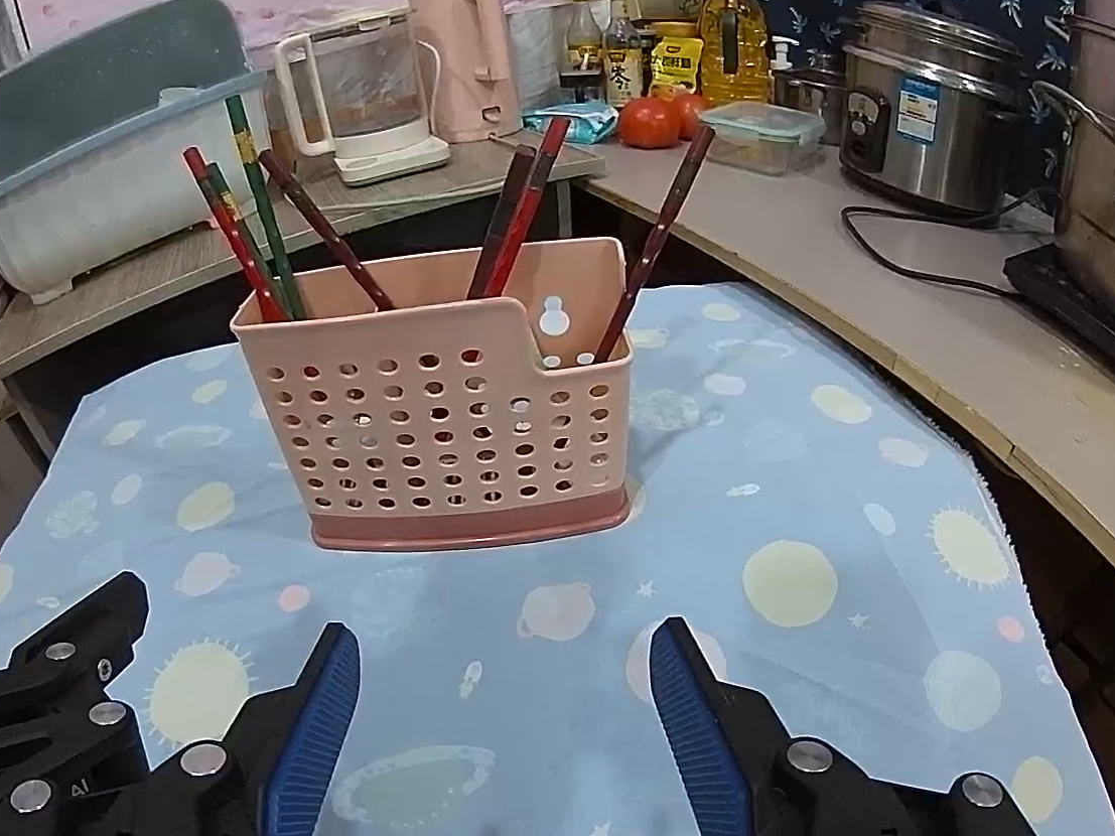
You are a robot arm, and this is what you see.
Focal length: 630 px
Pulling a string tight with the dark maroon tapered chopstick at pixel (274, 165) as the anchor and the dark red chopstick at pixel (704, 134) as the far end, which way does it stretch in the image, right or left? right
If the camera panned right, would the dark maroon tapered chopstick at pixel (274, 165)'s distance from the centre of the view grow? yes
